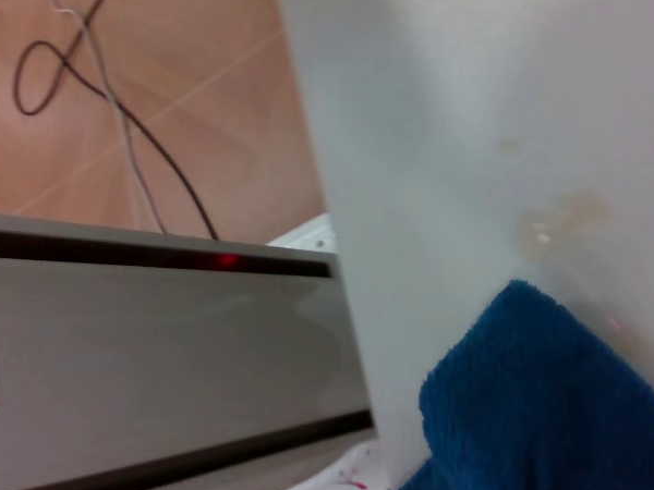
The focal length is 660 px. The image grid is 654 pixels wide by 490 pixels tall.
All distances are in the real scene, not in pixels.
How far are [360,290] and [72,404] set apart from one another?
0.242m

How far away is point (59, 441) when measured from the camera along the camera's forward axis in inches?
15.64

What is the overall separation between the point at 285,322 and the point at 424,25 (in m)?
0.398

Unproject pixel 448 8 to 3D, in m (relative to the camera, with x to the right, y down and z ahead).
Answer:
(0.044, -0.087, 0.241)

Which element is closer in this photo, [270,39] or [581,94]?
[581,94]

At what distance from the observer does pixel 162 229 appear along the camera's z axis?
160.7cm

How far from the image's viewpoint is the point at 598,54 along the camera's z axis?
211mm

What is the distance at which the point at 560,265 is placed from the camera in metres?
0.215

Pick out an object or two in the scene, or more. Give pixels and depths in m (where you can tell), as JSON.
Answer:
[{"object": "brown floor", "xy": [128, 99], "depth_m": 1.709}, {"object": "rag", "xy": [542, 404]}]

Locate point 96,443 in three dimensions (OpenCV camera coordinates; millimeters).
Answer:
(-143, 124, 418)

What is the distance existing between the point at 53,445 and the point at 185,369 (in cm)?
12.3

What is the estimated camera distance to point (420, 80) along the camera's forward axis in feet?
0.815

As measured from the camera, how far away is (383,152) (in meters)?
0.257

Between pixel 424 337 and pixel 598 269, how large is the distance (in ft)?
0.218

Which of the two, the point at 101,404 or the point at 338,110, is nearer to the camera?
the point at 338,110

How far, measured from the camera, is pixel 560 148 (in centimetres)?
21.7

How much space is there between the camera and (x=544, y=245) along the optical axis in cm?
21.9

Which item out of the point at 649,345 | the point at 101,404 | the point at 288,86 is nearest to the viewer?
the point at 649,345
